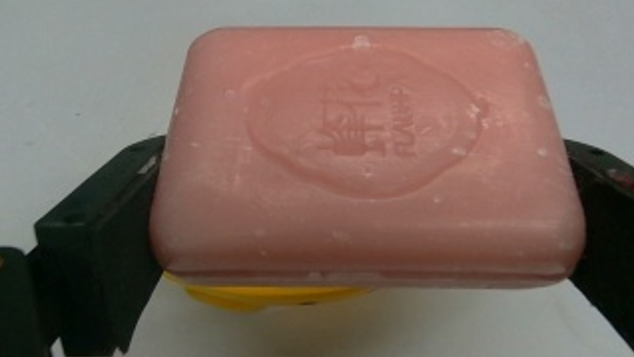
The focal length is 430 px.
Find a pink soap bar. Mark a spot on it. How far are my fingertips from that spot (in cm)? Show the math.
Where the fingertips would meet: at (352, 162), depth ≈ 11.4 cm
Pink soap bar: at (365, 170), depth ≈ 7.4 cm
Forward = object depth - fingertip depth = 7.4 - 11.4 = -4.0 cm
Right of the fingertips ≈ -0.1 cm
Down from the fingertips ≈ -0.1 cm
Distance = √(forward² + right² + down²) = √((-4.0)² + (-0.1)² + (-0.1)²) = 4.0 cm
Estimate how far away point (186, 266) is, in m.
0.072
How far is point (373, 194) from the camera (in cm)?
7.3
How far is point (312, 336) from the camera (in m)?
0.172
